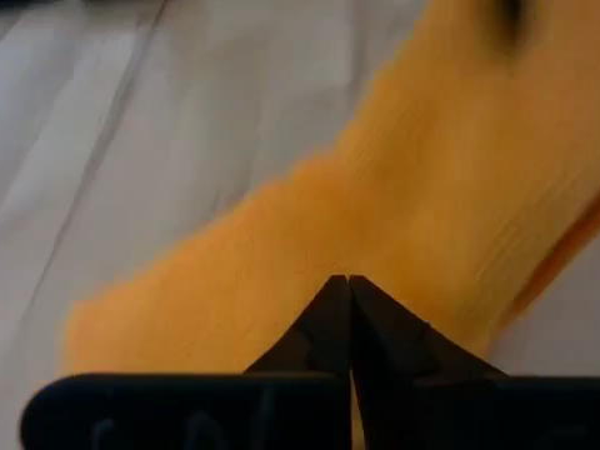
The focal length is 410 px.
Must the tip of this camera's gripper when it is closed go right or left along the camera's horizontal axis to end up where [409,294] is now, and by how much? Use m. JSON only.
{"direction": "right", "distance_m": 0.021}

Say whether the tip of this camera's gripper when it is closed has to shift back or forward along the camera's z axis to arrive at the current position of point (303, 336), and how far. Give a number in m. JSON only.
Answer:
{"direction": "back", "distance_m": 0.039}

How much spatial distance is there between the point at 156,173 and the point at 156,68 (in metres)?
0.084

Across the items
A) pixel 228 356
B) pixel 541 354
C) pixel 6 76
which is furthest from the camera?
pixel 6 76

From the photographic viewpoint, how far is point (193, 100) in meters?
0.210

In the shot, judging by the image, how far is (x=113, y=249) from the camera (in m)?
0.168

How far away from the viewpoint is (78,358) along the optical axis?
0.144 meters

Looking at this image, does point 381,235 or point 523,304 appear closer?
point 523,304

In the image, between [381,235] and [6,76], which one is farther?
[6,76]

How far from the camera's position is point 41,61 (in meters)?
0.271

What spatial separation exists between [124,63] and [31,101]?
0.194 ft

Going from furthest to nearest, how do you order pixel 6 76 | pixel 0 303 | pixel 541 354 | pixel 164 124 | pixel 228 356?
pixel 6 76 → pixel 164 124 → pixel 0 303 → pixel 228 356 → pixel 541 354

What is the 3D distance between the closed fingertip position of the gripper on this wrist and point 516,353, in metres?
0.050

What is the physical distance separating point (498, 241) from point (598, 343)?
0.126 feet

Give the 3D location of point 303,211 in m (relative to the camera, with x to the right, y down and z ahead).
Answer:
(0.001, -0.005, 0.157)

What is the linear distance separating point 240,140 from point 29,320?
11.1 centimetres

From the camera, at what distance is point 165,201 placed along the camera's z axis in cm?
17.5

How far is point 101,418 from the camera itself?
0.119 feet

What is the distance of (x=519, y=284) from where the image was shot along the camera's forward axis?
11.7 cm

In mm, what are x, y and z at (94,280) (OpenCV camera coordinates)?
(-80, 22, 161)

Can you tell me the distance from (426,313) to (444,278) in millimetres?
12

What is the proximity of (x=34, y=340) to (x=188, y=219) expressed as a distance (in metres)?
0.071

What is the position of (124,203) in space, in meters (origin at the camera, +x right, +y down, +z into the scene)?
(-0.077, -0.010, 0.180)

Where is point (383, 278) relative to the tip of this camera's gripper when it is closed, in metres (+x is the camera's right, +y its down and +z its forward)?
(0.014, -0.002, 0.028)

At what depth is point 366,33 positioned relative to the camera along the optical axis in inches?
8.17

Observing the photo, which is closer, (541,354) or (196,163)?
(541,354)

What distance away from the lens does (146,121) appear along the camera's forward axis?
20.9 centimetres
